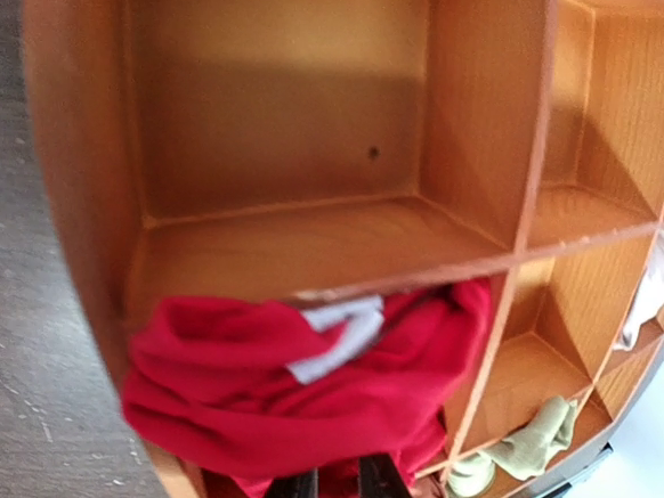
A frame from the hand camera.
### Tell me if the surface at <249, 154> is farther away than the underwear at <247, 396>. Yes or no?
Yes

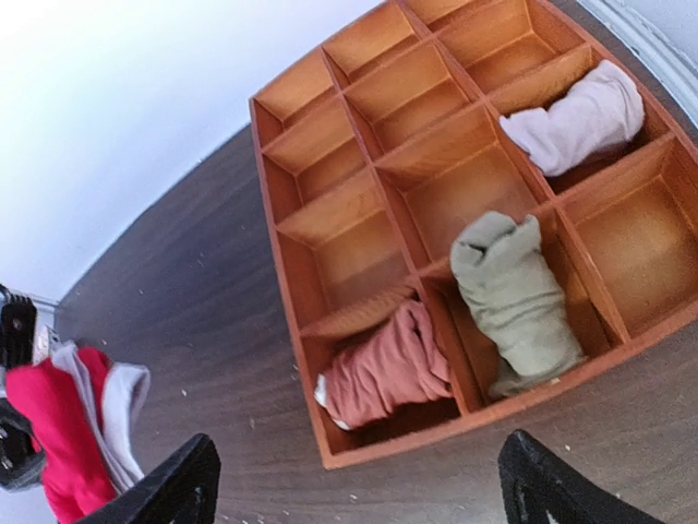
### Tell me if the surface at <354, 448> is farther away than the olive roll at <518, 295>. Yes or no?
Yes

